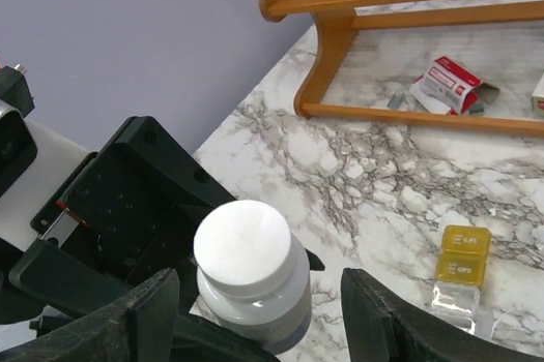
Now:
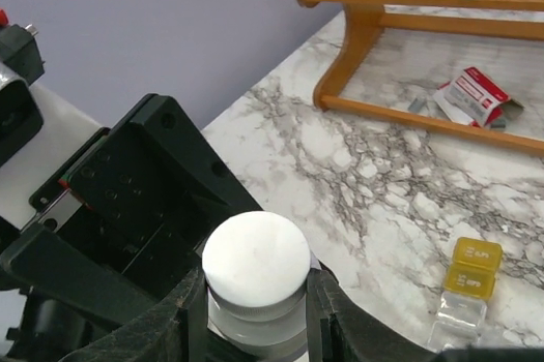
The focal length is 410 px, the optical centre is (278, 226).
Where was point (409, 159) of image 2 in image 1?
[393, 155]
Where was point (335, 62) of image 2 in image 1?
[312, 70]
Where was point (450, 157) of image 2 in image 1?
[433, 148]
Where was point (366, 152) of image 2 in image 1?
[351, 153]
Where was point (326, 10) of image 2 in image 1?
[301, 21]
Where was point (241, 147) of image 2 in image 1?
[233, 164]
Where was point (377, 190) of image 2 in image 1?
[365, 189]
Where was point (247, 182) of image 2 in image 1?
[241, 197]
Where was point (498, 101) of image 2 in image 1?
[471, 87]
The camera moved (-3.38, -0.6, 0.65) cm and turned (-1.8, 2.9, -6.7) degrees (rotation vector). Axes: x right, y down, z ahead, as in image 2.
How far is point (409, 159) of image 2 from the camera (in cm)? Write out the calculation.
In image 1: (393, 155)
Lens distortion: small
Without the rotation = (393, 155) rotated by (1.8, -2.9, 6.7) degrees = (380, 155)
Disparity in x = 380 - 409 = -29 px
Pixels from centre = 380 - 278 = 102 px
Depth = (focal length * move right - pixels from centre * move ahead) / disparity = (410 * (-3.38) - 102 * 0.65) / (-29) = (-1385.8 - 66.3) / (-29) = -1452.1 / (-29) = 50.1 cm
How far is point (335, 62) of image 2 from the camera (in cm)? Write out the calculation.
In image 1: (312, 70)
Lens distortion: small
Without the rotation = (312, 70) rotated by (1.8, -2.9, 6.7) degrees = (310, 60)
Disparity in x = 310 - 335 = -25 px
Pixels from centre = 310 - 278 = 32 px
Depth = (focal length * move right - pixels from centre * move ahead) / disparity = (410 * (-3.38) - 32 * 0.65) / (-25) = (-1385.8 - 20.8) / (-25) = -1406.6 / (-25) = 56.3 cm
